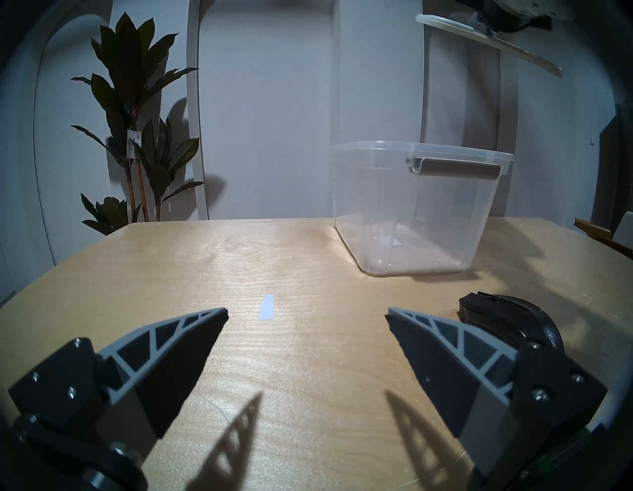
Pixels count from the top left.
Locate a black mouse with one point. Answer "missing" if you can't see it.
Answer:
<507, 319>
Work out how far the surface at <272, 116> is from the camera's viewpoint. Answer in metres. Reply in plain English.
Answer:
The surface at <272, 116> sits about 1.38 m away.
